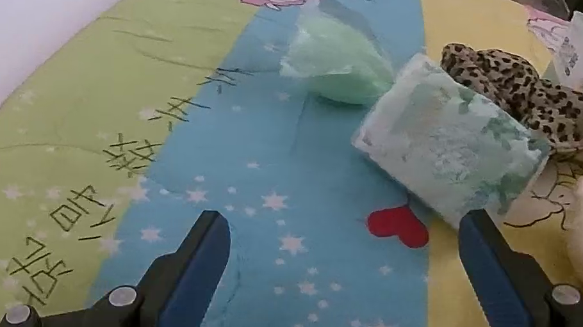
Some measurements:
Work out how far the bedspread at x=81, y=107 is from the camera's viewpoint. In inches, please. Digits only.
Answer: 7.2
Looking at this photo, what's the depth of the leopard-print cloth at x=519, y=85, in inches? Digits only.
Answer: 8.7
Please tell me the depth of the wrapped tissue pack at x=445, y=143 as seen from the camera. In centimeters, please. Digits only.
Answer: 15.9
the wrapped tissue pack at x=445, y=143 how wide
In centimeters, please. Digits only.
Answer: 5.2
